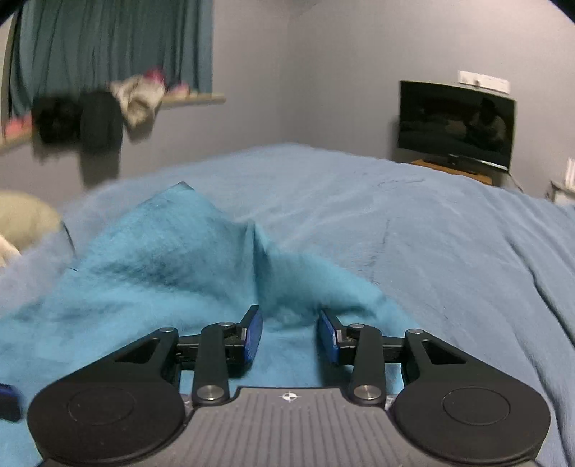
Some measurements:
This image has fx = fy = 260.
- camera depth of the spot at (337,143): 2.31 m.
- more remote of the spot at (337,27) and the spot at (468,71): The spot at (337,27).
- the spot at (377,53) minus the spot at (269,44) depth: -0.36 m.
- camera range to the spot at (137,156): 1.71 m.
